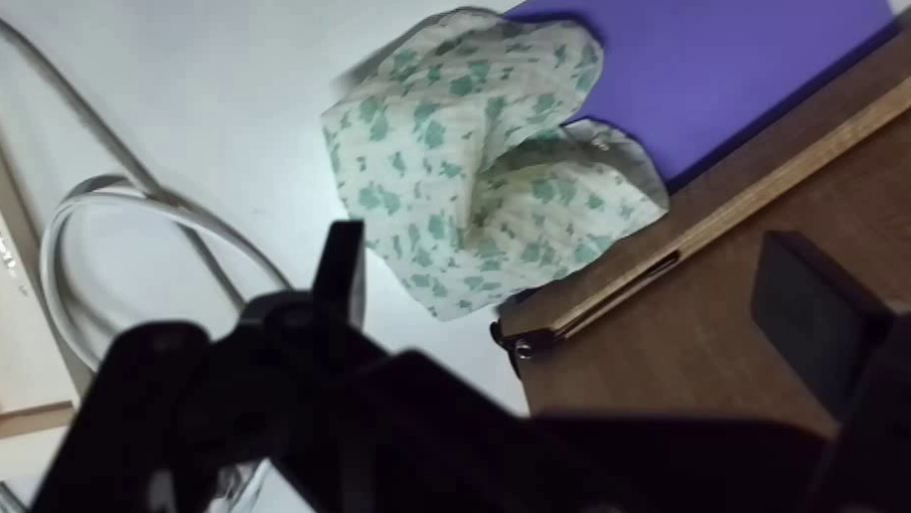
how wide would u say the cloth is
Measure in cm. Leave out the unit.

14.1

